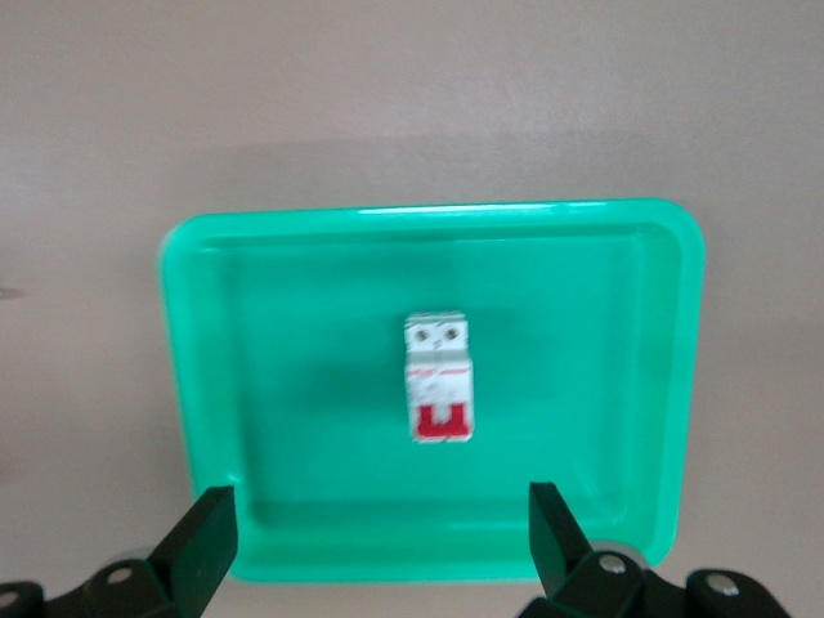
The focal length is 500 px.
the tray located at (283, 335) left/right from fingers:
78mm to the left
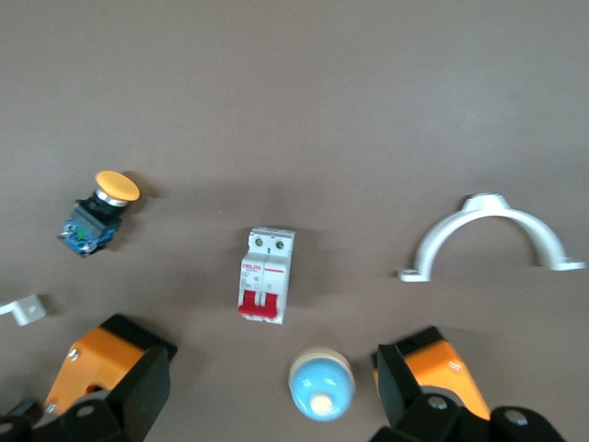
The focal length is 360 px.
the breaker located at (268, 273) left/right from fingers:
11mm to the left
